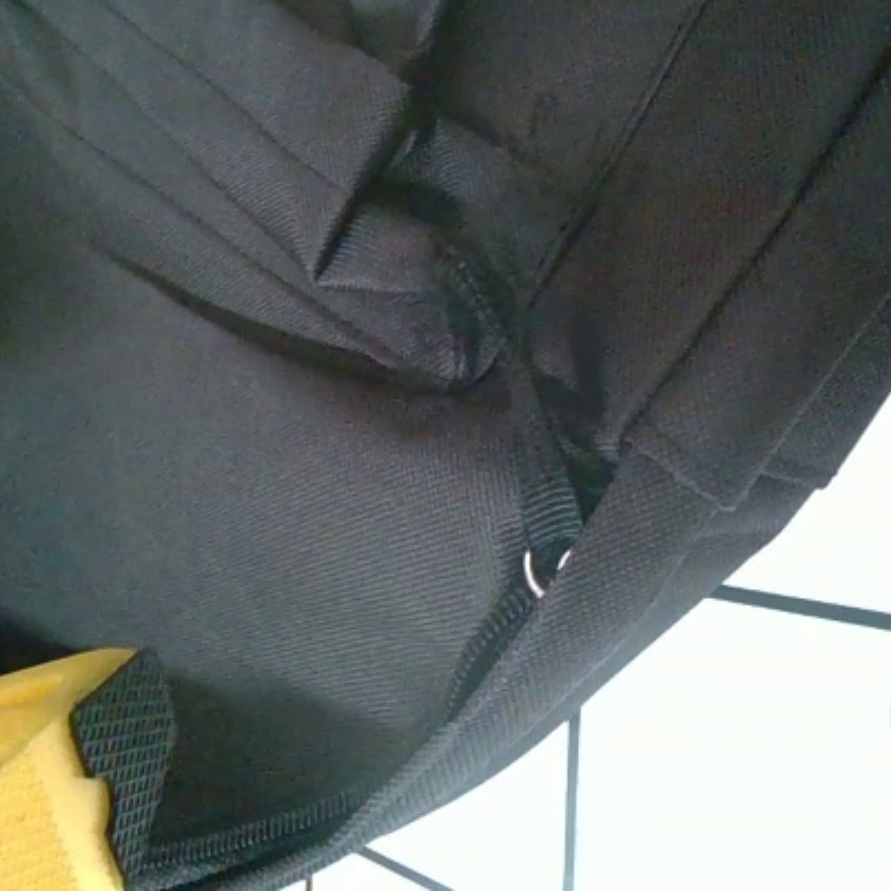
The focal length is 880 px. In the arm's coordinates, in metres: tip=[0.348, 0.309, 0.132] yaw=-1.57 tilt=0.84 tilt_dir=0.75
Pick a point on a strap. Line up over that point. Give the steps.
Strap: pixel (524, 426)
Where the gripper would land: (863, 573)
Offset right in the picture ≈ -0.034 m
Offset up in the picture ≈ 0.031 m
Picture right, in the arm's axes = (cos(yaw), sin(yaw)) = (cos(-1.57), sin(-1.57)) = (0.001, -1.000)
Picture up, in the arm's axes = (-sin(yaw), cos(yaw)) = (1.000, 0.001)
Move = offset right × picture right + offset up × picture up = -0.034 × (0.001, -1.000) + 0.031 × (1.000, 0.001) = (0.031, 0.034) m
Target = tip + move = (0.348, 0.309) + (0.031, 0.034) = (0.379, 0.343) m
Length of the move = √(0.031² + 0.034²) = 0.046 m
Already lined up (within 0.02 m)? 0.046 ≥ 0.02, so no
